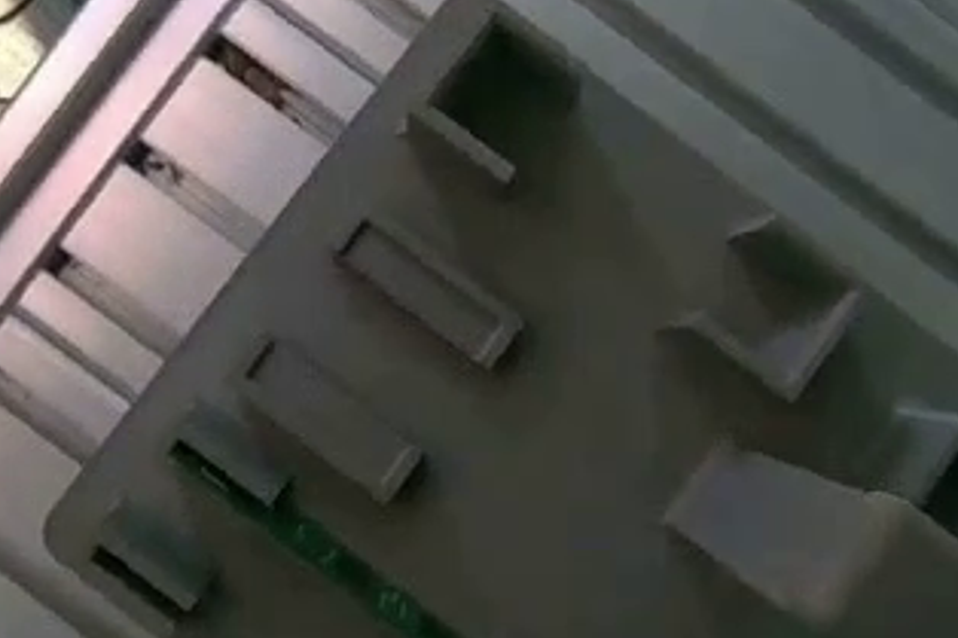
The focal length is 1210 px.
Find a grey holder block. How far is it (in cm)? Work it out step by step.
Pixel: (843, 560)
Opposite edges: (795, 615), (883, 494)
Apparent span = sqrt((883 - 795)^2 + (615 - 494)^2) = 150 px
Actual span: about 2.7 cm
Depth = focal length * actual span / apparent span = 1210 * 2.7 / 150 = 21.8 cm
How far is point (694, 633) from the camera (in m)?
0.35
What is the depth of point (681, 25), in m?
0.36
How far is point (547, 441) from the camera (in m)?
0.35
